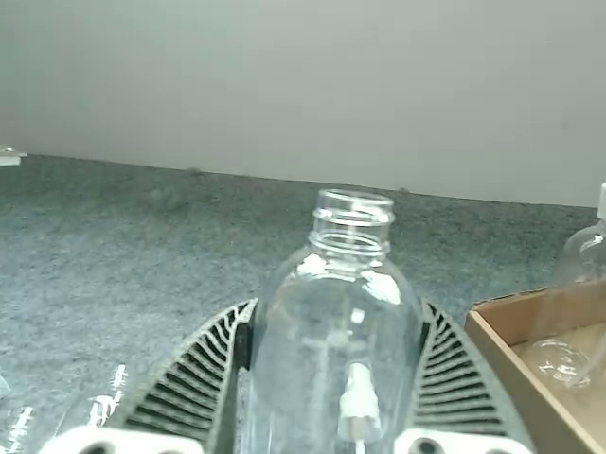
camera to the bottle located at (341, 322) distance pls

I'd estimate 12 centimeters.

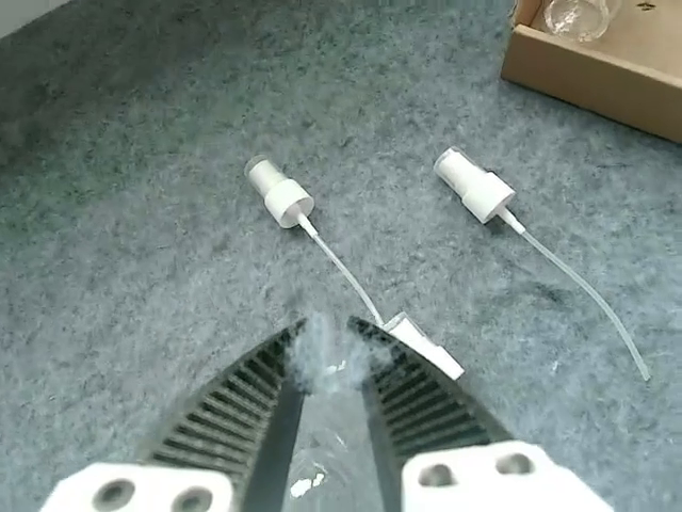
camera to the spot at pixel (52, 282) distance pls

I'd estimate 28 centimeters.

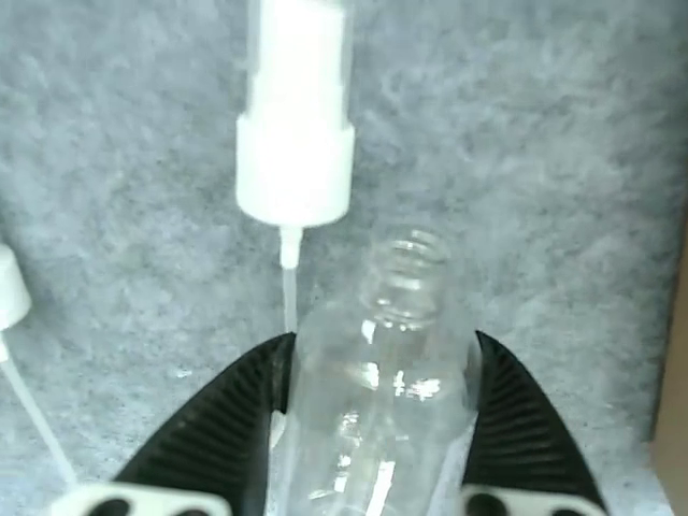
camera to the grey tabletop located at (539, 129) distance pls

I'd estimate 10 centimeters.

